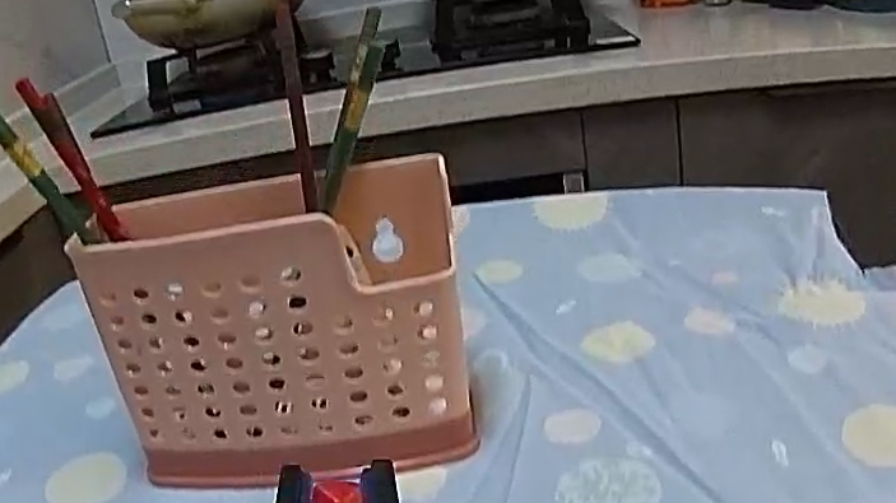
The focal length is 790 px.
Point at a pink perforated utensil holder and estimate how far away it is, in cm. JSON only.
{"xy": [260, 345], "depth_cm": 37.6}
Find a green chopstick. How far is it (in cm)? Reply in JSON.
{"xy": [63, 208], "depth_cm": 35.4}
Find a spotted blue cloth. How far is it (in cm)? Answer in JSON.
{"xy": [734, 473], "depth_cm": 33.9}
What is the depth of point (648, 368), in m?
0.43
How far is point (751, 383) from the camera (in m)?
0.40
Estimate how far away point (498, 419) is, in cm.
42.1
